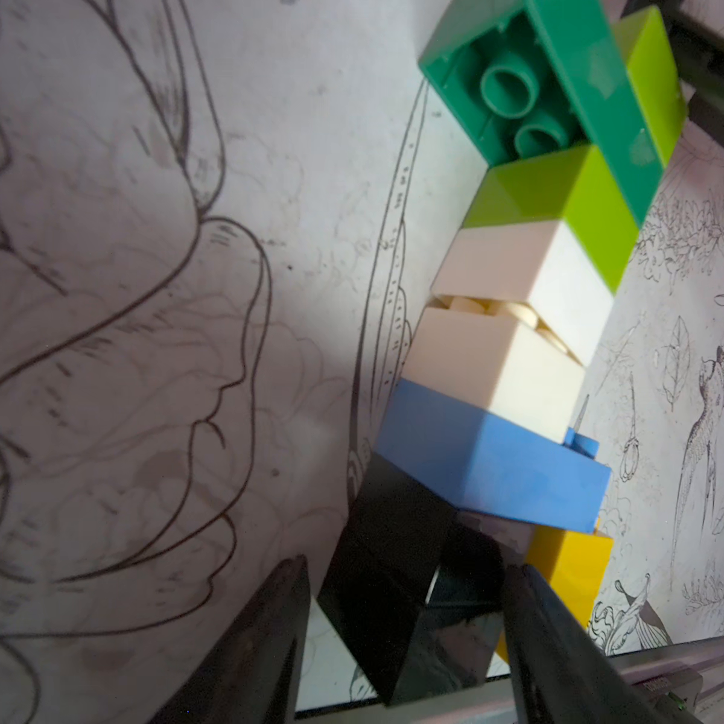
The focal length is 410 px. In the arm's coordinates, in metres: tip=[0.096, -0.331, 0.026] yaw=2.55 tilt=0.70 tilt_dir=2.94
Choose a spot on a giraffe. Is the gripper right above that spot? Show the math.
Giraffe: pixel (492, 464)
Spot straight below the gripper: (408, 585)
Error right in the picture ≈ 0.014 m
Error up in the picture ≈ 0.030 m
Picture right, in the arm's axes = (cos(yaw), sin(yaw)) = (cos(2.55), sin(2.55)) = (-0.830, 0.558)
Picture up, in the arm's axes = (-sin(yaw), cos(yaw)) = (-0.558, -0.830)
Move = error right × picture right + error up × picture up = 0.014 × (-0.830, 0.558) + 0.030 × (-0.558, -0.830) = (-0.028, -0.017) m
New position = tip + move = (0.096, -0.331) + (-0.028, -0.017) = (0.068, -0.348) m
Distance to move = √((-0.028)² + (-0.017)²) = 0.033 m
Lined up (within 0.02 m)? 0.033 ≥ 0.02, so no
